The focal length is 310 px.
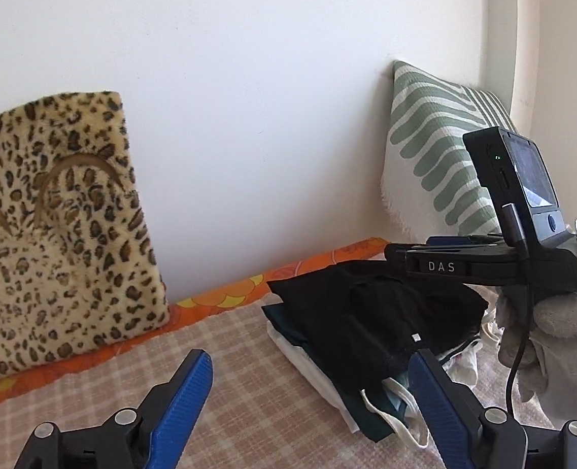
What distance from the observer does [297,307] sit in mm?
368

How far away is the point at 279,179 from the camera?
59.7 centimetres

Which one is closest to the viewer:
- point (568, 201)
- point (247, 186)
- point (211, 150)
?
point (211, 150)

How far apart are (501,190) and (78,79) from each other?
509 millimetres

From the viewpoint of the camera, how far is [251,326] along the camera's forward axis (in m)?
0.423

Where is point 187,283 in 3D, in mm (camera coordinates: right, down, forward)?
(-188, 87, 554)

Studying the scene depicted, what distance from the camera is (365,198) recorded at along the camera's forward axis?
0.739 meters

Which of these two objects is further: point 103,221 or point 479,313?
point 103,221

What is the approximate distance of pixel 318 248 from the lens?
712mm

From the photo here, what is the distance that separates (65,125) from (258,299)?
0.392 meters

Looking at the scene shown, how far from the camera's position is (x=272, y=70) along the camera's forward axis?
0.504 meters

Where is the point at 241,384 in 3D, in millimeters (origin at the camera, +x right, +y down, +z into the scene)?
(-57, 173, 331)

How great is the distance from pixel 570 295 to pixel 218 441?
12.93 inches

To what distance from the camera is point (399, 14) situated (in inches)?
23.15

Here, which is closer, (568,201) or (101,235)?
(101,235)

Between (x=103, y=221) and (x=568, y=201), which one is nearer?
(x=103, y=221)

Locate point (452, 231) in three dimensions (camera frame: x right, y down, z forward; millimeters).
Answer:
(357, -13, 616)

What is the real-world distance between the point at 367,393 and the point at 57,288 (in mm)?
417

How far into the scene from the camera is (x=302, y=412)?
0.297m

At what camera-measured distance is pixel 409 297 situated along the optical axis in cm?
37.1

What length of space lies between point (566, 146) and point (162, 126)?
145.0cm

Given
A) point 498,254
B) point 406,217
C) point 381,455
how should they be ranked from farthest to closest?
point 406,217
point 381,455
point 498,254

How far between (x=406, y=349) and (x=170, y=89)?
1.595ft
